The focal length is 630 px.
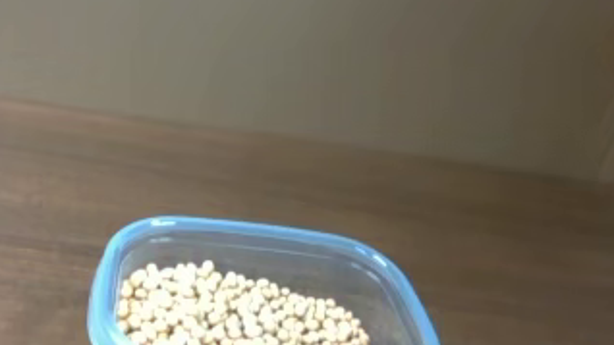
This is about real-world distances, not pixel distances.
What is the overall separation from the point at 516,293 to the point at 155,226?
30.3 cm

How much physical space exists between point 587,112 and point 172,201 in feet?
1.549

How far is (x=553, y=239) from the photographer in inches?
23.66

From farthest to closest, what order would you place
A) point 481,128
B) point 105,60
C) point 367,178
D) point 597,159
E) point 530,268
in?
point 597,159, point 481,128, point 367,178, point 105,60, point 530,268

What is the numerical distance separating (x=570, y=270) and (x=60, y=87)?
0.487 meters

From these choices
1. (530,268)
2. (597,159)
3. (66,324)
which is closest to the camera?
(66,324)

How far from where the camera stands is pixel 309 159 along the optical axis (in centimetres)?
62.5

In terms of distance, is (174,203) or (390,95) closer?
(174,203)

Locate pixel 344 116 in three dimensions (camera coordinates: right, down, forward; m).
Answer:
(0.037, -0.059, 0.662)

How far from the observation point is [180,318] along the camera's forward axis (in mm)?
286

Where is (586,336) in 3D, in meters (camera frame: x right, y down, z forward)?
(0.194, 0.115, 0.476)

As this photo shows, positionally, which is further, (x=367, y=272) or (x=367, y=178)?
(x=367, y=178)

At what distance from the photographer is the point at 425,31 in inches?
24.90

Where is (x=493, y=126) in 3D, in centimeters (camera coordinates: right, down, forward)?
(19.6, -5.1, 70.2)

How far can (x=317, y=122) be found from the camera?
0.658 meters

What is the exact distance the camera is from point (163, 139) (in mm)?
585

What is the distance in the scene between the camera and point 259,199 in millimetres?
530

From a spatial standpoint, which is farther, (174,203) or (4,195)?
(174,203)

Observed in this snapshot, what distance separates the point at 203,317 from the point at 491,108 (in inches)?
18.91

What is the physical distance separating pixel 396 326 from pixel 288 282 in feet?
0.216

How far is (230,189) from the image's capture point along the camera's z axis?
1.742 feet

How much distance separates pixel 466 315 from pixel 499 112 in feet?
0.985

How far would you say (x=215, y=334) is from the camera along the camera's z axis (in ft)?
0.952
